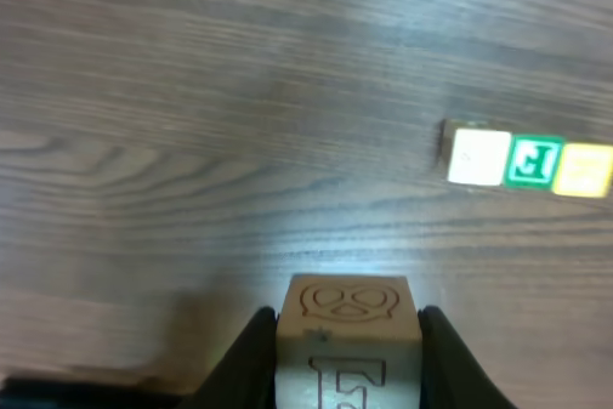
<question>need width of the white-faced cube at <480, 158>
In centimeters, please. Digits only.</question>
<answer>3.1</answer>
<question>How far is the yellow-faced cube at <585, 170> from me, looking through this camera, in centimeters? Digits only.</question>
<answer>21.8</answer>
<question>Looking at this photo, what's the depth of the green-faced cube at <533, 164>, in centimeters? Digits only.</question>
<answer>21.6</answer>
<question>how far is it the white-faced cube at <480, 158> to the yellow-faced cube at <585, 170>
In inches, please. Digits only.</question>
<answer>2.4</answer>
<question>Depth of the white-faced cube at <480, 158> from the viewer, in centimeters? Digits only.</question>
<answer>21.5</answer>
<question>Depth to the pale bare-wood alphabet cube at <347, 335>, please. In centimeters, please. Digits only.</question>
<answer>8.0</answer>
